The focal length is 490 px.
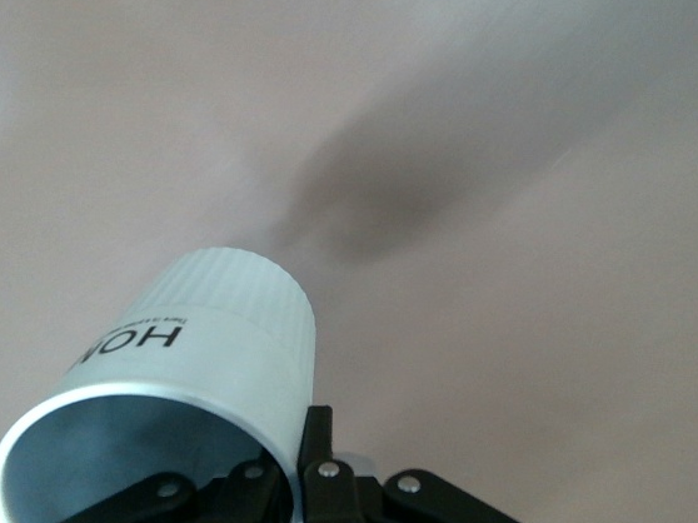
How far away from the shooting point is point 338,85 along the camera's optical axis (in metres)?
0.269

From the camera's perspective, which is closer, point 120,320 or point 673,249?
point 120,320

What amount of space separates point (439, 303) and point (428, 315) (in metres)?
0.011

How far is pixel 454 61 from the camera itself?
25.7 cm

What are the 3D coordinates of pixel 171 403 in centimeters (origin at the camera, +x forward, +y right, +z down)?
(19.7, -7.3, 5.8)

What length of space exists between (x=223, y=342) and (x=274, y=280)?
49 mm

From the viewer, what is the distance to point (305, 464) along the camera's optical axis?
123 mm

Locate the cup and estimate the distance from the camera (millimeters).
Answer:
[171,388], 116 millimeters

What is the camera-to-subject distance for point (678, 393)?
308mm

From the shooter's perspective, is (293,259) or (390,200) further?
(293,259)

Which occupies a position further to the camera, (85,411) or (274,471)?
(85,411)

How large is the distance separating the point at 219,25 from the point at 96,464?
226 mm

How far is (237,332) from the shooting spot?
14.5cm

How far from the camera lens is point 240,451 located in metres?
0.194

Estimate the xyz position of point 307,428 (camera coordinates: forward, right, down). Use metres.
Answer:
(0.143, -0.012, 0.049)

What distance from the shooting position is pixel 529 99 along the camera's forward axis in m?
0.259

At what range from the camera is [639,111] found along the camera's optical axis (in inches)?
10.04

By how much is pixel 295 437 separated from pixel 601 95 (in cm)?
23.3
